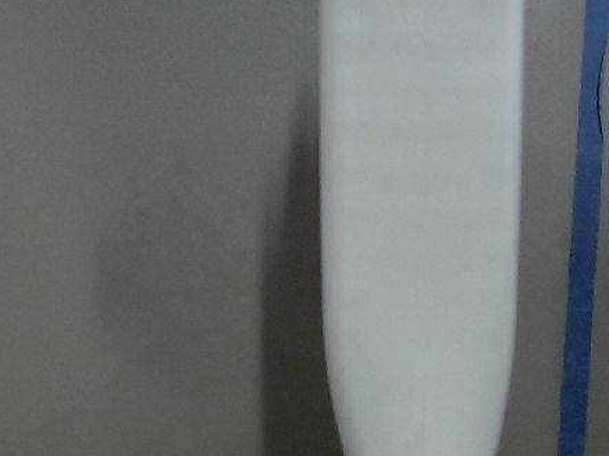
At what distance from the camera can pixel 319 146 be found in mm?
247

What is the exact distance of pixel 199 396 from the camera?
0.246m

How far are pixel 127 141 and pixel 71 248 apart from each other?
0.152ft

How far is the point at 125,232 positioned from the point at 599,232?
0.180 meters

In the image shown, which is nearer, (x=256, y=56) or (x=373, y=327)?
(x=373, y=327)

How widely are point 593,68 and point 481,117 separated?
15.2 cm

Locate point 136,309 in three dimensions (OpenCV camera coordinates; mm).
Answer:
(-64, 31, 250)

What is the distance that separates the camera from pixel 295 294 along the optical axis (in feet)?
0.802

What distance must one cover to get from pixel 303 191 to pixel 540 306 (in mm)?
99

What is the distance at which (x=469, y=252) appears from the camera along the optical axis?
114 mm

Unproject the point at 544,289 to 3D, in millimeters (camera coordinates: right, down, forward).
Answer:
(90, 23, 235)

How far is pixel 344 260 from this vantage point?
11.7 cm

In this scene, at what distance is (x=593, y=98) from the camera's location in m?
0.238

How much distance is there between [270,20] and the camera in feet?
0.824

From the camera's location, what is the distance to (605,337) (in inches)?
9.15

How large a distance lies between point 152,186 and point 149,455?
0.336ft

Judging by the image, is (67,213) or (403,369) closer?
(403,369)

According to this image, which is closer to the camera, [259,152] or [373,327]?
[373,327]

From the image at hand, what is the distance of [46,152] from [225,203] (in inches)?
2.83

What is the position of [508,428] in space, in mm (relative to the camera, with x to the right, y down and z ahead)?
(76, 75, 233)

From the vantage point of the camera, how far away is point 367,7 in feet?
0.375
